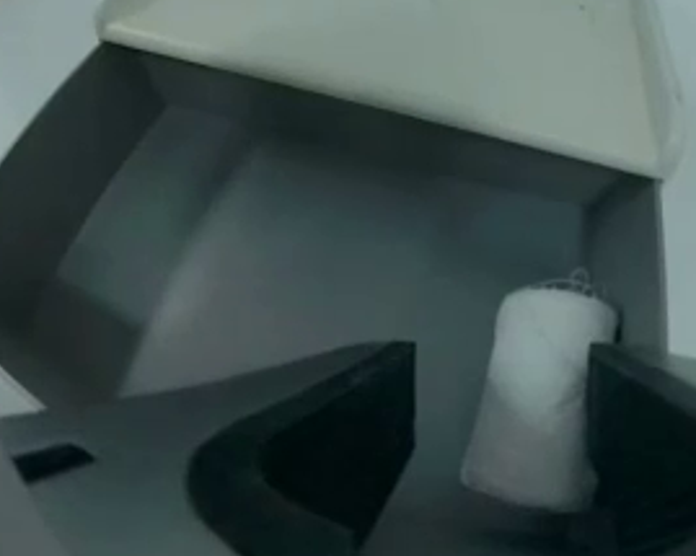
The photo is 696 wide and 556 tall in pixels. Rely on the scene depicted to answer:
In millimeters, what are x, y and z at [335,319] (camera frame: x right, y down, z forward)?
(-5, 15, 153)

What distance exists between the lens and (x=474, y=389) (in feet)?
0.44

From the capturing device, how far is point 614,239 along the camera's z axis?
0.12m

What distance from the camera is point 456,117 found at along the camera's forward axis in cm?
10.4

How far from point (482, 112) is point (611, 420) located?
0.294 ft

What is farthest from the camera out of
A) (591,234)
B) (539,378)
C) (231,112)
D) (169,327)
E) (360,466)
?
(231,112)

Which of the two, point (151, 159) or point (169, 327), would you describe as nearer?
point (169, 327)

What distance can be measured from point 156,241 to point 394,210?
0.10 m

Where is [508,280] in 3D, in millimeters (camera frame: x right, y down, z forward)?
(60, 3, 143)

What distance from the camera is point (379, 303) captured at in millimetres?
152

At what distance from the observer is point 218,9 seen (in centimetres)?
13.5

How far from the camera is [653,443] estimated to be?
6.2 cm

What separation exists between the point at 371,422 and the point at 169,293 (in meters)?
0.11

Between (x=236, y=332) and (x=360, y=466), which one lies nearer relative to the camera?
(x=360, y=466)

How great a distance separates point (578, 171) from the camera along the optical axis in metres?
0.12

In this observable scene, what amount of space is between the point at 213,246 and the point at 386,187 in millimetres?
77

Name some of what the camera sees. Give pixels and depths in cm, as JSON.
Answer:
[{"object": "box", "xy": [164, 236], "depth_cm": 17.9}]

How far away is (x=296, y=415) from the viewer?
71 mm
